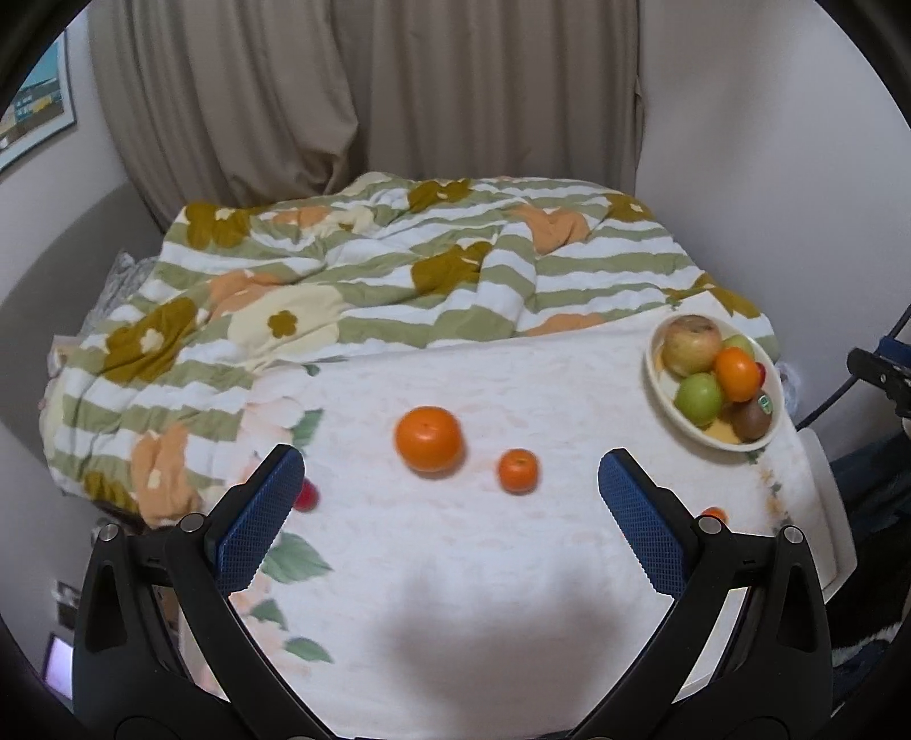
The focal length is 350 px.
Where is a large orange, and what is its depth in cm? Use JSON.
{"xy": [428, 432], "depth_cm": 27.8}
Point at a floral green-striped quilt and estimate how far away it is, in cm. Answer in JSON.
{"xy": [181, 391], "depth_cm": 60.2}
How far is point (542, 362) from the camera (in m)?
0.38
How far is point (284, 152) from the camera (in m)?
1.05
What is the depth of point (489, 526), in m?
0.26
